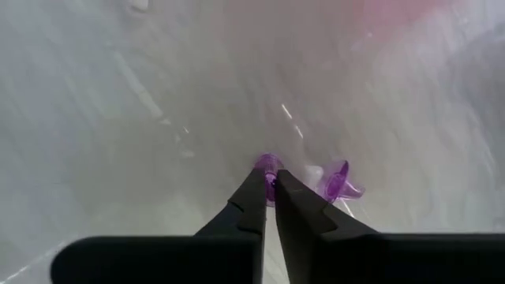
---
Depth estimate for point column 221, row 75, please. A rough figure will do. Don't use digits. eleven centimetres
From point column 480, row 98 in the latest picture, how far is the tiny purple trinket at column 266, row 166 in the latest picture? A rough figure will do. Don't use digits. eleven centimetres
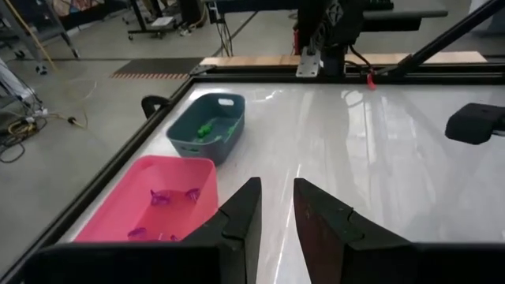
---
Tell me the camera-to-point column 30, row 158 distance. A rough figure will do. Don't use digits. two hundred centimetres
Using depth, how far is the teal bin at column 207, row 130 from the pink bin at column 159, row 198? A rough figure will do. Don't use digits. seventeen centimetres
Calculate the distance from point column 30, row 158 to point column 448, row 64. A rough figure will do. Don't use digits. two hundred sixty-five centimetres
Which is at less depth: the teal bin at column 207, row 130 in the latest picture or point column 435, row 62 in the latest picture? the teal bin at column 207, row 130 in the latest picture
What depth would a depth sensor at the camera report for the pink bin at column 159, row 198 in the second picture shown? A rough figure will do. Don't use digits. thirty-nine centimetres
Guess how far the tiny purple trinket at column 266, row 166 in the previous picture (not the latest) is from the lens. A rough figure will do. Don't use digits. eleven centimetres
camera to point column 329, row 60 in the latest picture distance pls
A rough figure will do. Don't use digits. fifty-nine centimetres
